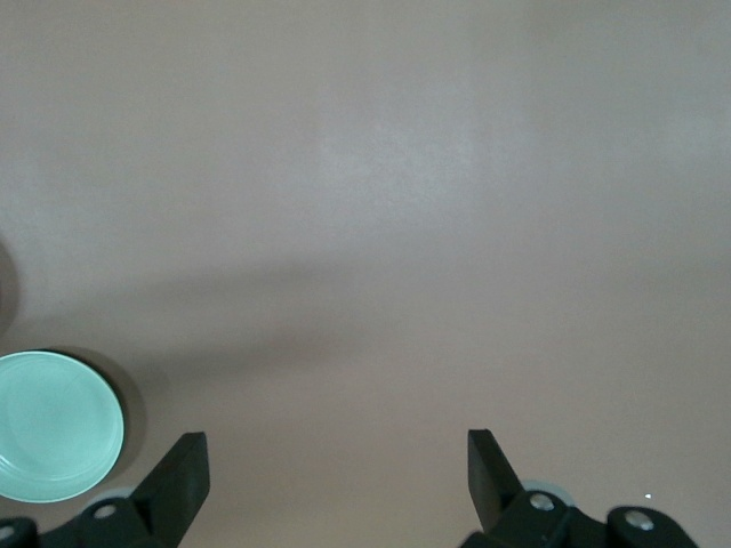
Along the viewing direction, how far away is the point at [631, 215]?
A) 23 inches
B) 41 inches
A) 23 inches

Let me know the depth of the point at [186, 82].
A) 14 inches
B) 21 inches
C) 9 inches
B) 21 inches

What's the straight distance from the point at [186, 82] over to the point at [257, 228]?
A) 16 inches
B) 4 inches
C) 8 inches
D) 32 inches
C) 8 inches

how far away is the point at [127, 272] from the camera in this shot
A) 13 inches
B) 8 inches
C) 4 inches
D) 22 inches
D) 22 inches

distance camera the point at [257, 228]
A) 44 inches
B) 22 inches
B) 22 inches

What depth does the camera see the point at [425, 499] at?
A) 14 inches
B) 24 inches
B) 24 inches

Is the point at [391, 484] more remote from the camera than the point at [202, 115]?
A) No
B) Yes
B) Yes

